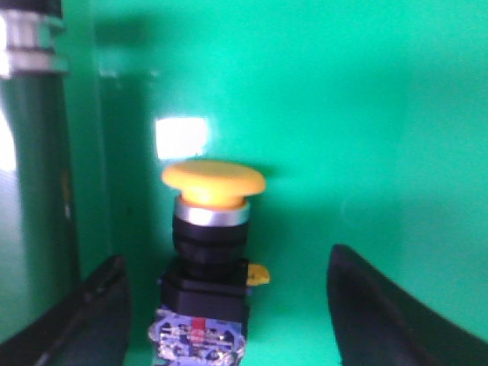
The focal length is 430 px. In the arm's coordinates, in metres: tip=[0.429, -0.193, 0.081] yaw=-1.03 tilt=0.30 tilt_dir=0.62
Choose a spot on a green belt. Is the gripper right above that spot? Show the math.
Green belt: at (367, 98)
Going straight down, the gripper lands at: (236, 249)
Error right in the image ~ 0.054 m
Error up in the image ~ 0.054 m
Image right, in the arm's axes = (cos(yaw), sin(yaw)) = (cos(-1.03), sin(-1.03)) = (0.515, -0.857)
Image up, in the arm's axes = (-sin(yaw), cos(yaw)) = (0.857, 0.515)
Move = error right * image right + error up * image up = 0.054 * (0.515, -0.857) + 0.054 * (0.857, 0.515) = (0.074, -0.018) m
Target = tip + move = (0.429, -0.193) + (0.074, -0.018) = (0.503, -0.211) m
Distance to move = sqrt(0.074**2 + (-0.018)**2) = 0.076 m
Lined up (within 0.02 m)? 0.076 >= 0.02, so no
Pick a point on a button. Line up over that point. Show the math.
Button: at (210, 230)
Going straight down, the gripper lands at: (236, 249)
Error right in the image ~ -0.009 m
Error up in the image ~ 0.008 m
Image right, in the arm's axes = (cos(yaw), sin(yaw)) = (cos(-1.03), sin(-1.03)) = (0.515, -0.857)
Image up, in the arm's axes = (-sin(yaw), cos(yaw)) = (0.857, 0.515)
Move = error right * image right + error up * image up = -0.009 * (0.515, -0.857) + 0.008 * (0.857, 0.515) = (0.002, 0.012) m
Target = tip + move = (0.429, -0.193) + (0.002, 0.012) = (0.431, -0.181) m
Distance to move = sqrt(0.002**2 + 0.012**2) = 0.012 m
Lined up before moving (within 0.02 m)? 0.012 < 0.02, so yes
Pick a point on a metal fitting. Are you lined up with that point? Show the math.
Metal fitting: at (0, 18)
Going straight down, the gripper lands at: (236, 249)
Error right in the image ~ -0.058 m
Error up in the image ~ 0.071 m
Image right, in the arm's axes = (cos(yaw), sin(yaw)) = (cos(-1.03), sin(-1.03)) = (0.515, -0.857)
Image up, in the arm's axes = (-sin(yaw), cos(yaw)) = (0.857, 0.515)
Move = error right * image right + error up * image up = -0.058 * (0.515, -0.857) + 0.071 * (0.857, 0.515) = (0.031, 0.086) m
Target = tip + move = (0.429, -0.193) + (0.031, 0.086) = (0.460, -0.107) m
Distance to move = sqrt(0.031**2 + 0.086**2) = 0.091 m
Lined up (within 0.02 m)? 0.091 >= 0.02, so no
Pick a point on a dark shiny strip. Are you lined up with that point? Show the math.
Dark shiny strip: at (44, 189)
Going straight down, the gripper lands at: (236, 249)
Error right in the image ~ -0.052 m
Error up in the image ~ 0.026 m
Image right, in the arm's axes = (cos(yaw), sin(yaw)) = (cos(-1.03), sin(-1.03)) = (0.515, -0.857)
Image up, in the arm's axes = (-sin(yaw), cos(yaw)) = (0.857, 0.515)
Move = error right * image right + error up * image up = -0.052 * (0.515, -0.857) + 0.026 * (0.857, 0.515) = (-0.004, 0.058) m
Target = tip + move = (0.429, -0.193) + (-0.004, 0.058) = (0.425, -0.135) m
Distance to move = sqrt((-0.004)**2 + 0.058**2) = 0.058 m
Lined up (within 0.02 m)? 0.058 >= 0.02, so no
